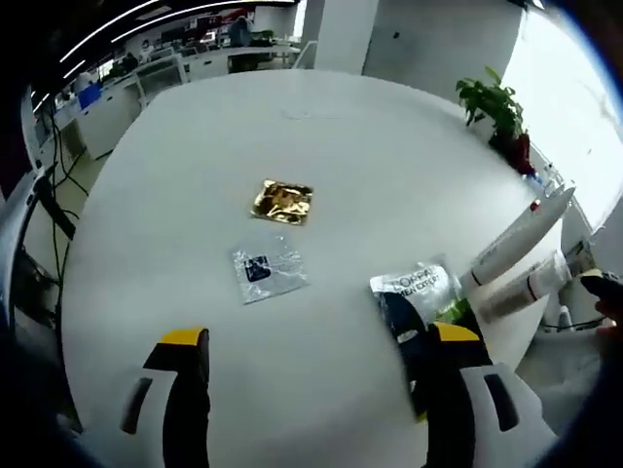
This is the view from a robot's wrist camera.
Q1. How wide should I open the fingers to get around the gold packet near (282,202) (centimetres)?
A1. 6.5 centimetres

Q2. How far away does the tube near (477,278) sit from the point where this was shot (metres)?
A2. 0.170 metres

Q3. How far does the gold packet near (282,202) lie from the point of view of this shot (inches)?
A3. 9.4 inches

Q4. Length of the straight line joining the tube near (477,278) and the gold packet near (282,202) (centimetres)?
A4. 24.1 centimetres

